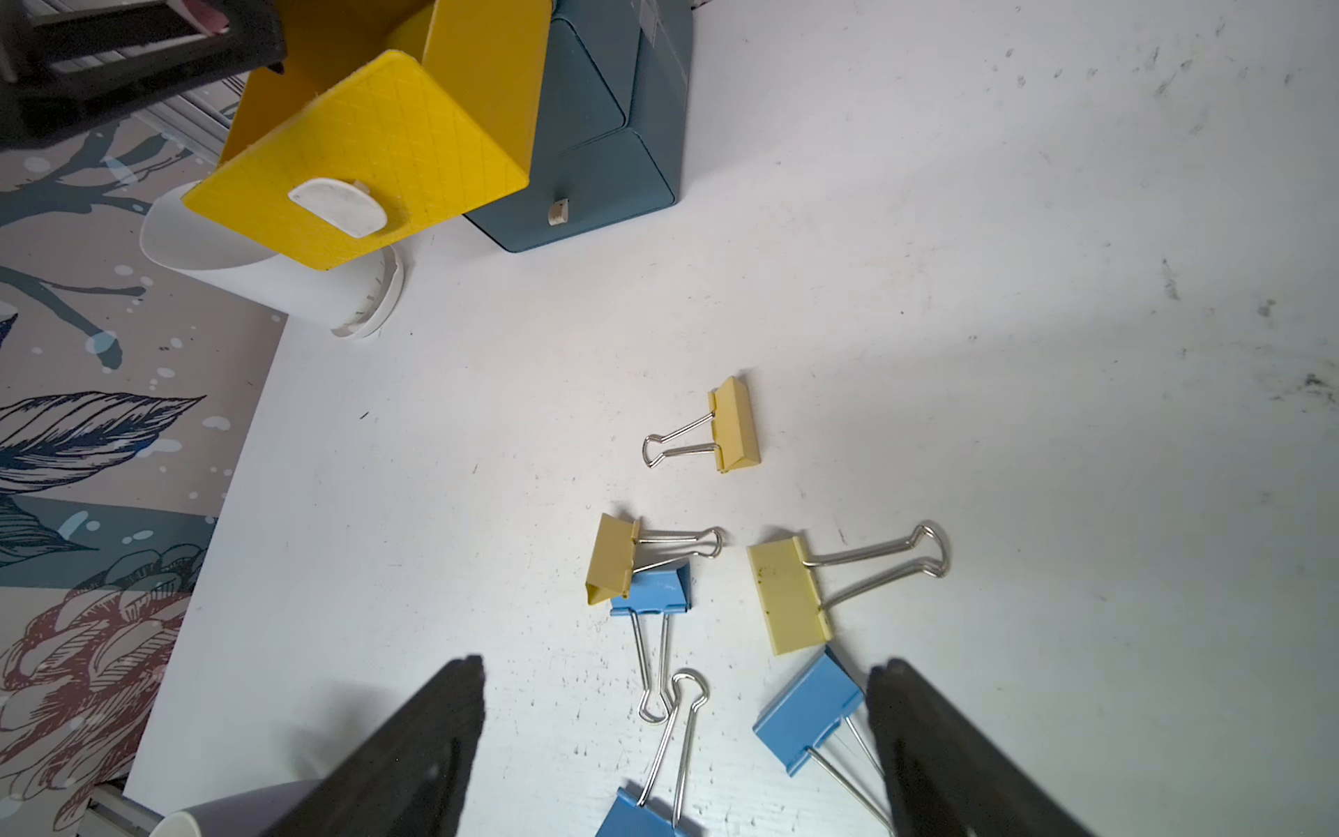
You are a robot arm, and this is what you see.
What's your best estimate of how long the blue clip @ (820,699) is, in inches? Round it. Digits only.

2

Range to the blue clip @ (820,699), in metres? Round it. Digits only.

0.22

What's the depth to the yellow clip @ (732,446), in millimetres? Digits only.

289

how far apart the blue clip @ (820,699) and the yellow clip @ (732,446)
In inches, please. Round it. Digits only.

5

